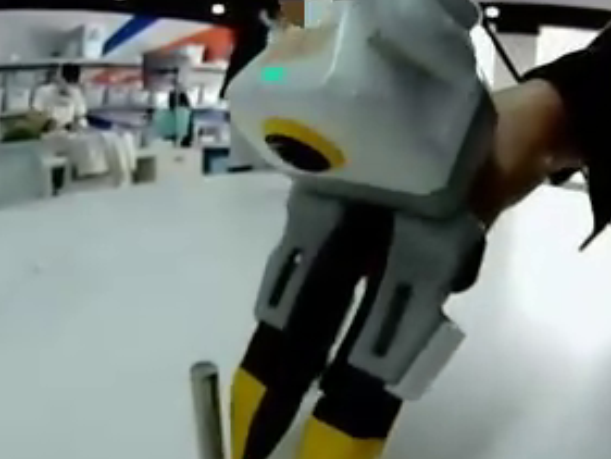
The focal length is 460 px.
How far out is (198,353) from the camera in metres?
0.306

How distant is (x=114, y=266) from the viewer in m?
0.502

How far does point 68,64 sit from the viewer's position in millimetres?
3976

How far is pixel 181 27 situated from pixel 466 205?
5.618 meters

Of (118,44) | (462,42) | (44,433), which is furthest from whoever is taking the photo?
(118,44)

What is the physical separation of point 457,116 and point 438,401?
18.5cm

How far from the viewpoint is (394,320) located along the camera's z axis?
15.4cm

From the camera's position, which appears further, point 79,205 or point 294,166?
point 79,205

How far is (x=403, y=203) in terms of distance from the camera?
160 mm

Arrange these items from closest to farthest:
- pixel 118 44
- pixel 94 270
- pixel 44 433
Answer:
pixel 44 433, pixel 94 270, pixel 118 44

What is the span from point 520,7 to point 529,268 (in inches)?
198.48

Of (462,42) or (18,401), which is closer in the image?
(462,42)

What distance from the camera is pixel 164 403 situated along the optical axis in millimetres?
242

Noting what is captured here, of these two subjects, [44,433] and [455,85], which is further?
[44,433]

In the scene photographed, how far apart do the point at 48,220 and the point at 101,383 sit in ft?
2.114

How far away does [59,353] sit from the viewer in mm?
291

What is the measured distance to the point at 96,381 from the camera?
0.260 metres

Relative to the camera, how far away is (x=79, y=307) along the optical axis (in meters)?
0.374

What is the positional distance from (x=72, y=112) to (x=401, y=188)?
3.828 metres

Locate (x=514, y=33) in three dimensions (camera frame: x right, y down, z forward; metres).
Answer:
(2.249, -2.284, 4.483)

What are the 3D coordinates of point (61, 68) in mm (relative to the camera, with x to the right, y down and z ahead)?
(-2435, -1674, 3971)

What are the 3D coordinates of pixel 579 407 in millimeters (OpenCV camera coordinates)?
(172, 108, 236)

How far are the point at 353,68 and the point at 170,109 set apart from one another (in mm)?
4178
